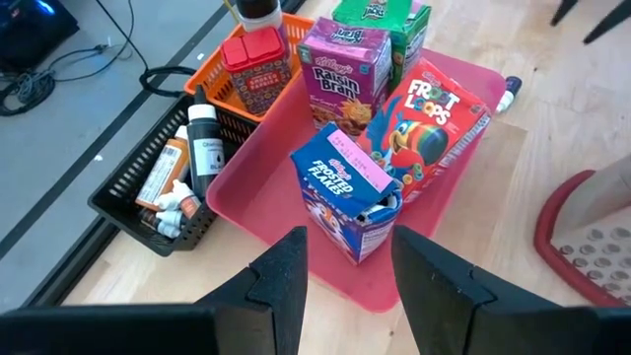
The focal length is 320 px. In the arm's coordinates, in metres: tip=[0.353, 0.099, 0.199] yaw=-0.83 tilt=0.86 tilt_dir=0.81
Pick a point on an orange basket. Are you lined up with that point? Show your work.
Orange basket: pixel (225, 93)
Going straight down, the gripper lands at: (348, 312)
Offset right in the image ≈ -0.142 m
Offset up in the image ≈ 0.256 m
Image right, in the arm's axes = (cos(yaw), sin(yaw)) = (cos(-0.83), sin(-0.83)) = (0.675, -0.738)
Image up, in the arm's axes = (-sin(yaw), cos(yaw)) = (0.738, 0.675)
Move = offset right × image right + offset up × image up = -0.142 × (0.675, -0.738) + 0.256 × (0.738, 0.675) = (0.093, 0.278) m
Target = tip + move = (0.353, 0.099) + (0.093, 0.278) = (0.446, 0.377) m
Length of the move = √(0.093² + 0.278²) = 0.293 m
Lined up (within 0.02 m)? 0.293 ≥ 0.02, so no
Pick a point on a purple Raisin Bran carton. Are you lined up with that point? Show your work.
Purple Raisin Bran carton: pixel (343, 68)
Going straight down, the gripper lands at: (348, 312)
Offset right in the image ≈ 0.005 m
Offset up in the image ≈ 0.176 m
Image right, in the arm's axes = (cos(yaw), sin(yaw)) = (cos(-0.83), sin(-0.83)) = (0.675, -0.738)
Image up, in the arm's axes = (-sin(yaw), cos(yaw)) = (0.738, 0.675)
Move = offset right × image right + offset up × image up = 0.005 × (0.675, -0.738) + 0.176 × (0.738, 0.675) = (0.133, 0.115) m
Target = tip + move = (0.353, 0.099) + (0.133, 0.115) = (0.486, 0.214) m
Length of the move = √(0.133² + 0.115²) = 0.176 m
Lined up (within 0.02 m)? 0.176 ≥ 0.02, so no
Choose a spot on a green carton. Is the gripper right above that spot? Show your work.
Green carton: pixel (380, 18)
Going straight down, the gripper lands at: (348, 312)
Offset right in the image ≈ 0.039 m
Offset up in the image ≈ 0.222 m
Image right, in the arm's axes = (cos(yaw), sin(yaw)) = (cos(-0.83), sin(-0.83)) = (0.675, -0.738)
Image up, in the arm's axes = (-sin(yaw), cos(yaw)) = (0.738, 0.675)
Move = offset right × image right + offset up × image up = 0.039 × (0.675, -0.738) + 0.222 × (0.738, 0.675) = (0.190, 0.121) m
Target = tip + move = (0.353, 0.099) + (0.190, 0.121) = (0.543, 0.220) m
Length of the move = √(0.190² + 0.121²) = 0.225 m
Lined up (within 0.02 m)? 0.225 ≥ 0.02, so no
